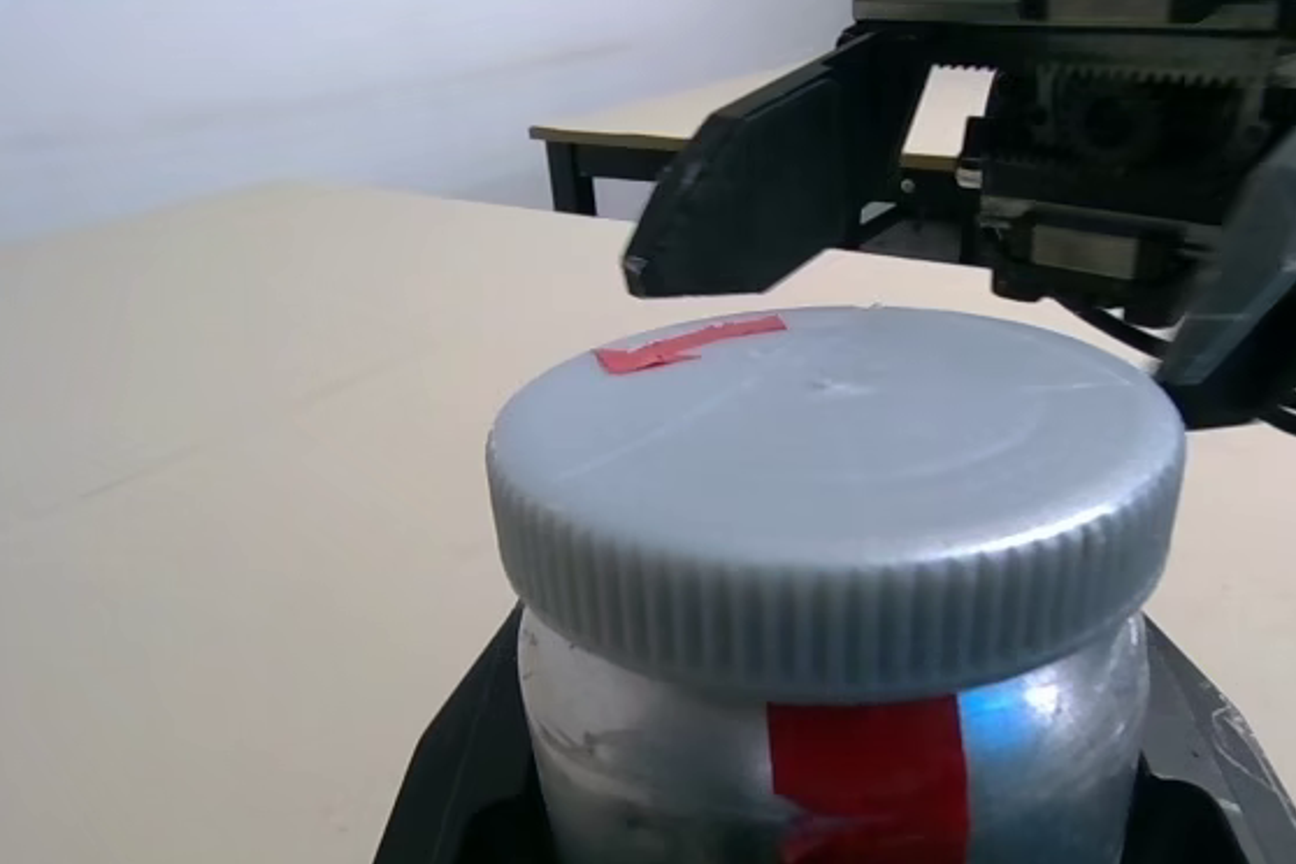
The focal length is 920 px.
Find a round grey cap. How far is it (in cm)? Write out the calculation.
Location: (844, 505)
Edge pixels: (493, 505), (1174, 505)
Size in pixels = 1174 − 493 = 681 px
Physical size ≈ 5.3 cm
Depth = focal length × physical size ÷ size in pixels = 920 × 5.3 ÷ 681 = 7.2 cm
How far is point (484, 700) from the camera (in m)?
0.091
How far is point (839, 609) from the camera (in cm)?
6.1
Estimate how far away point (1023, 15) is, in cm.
16.1
